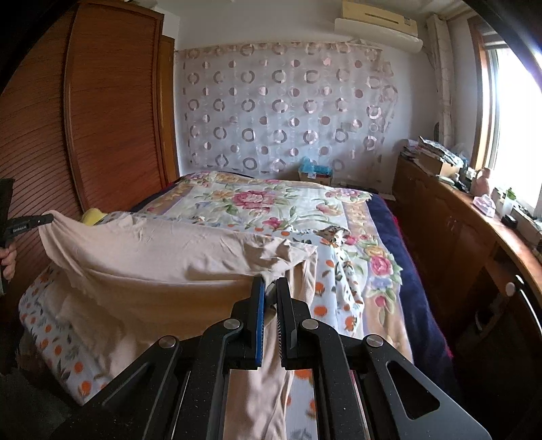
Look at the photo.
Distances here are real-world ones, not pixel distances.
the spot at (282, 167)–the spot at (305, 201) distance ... 0.94 m
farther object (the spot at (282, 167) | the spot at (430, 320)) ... the spot at (282, 167)
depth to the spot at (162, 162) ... 1.29 m
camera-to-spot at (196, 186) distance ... 1.36 m
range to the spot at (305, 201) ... 1.26 m
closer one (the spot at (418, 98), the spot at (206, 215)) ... the spot at (206, 215)
